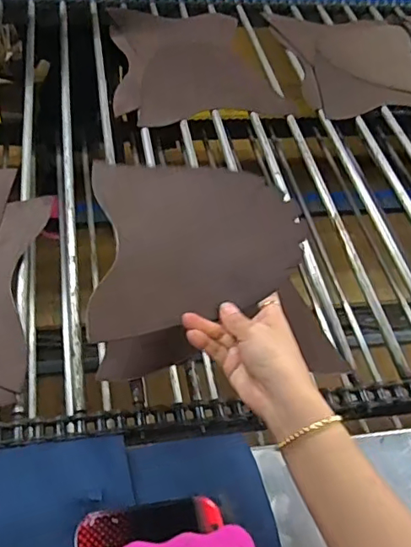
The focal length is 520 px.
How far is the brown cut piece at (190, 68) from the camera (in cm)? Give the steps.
Endpoints: (114, 112), (293, 102)
Real size ≈ 30.7 cm
Size in pixels = √((293 − 114)² + (112 − 102)²) = 179 px
Depth = focal length × real size ÷ size in pixels = 520 × 30.7 ÷ 179 = 89.2 cm
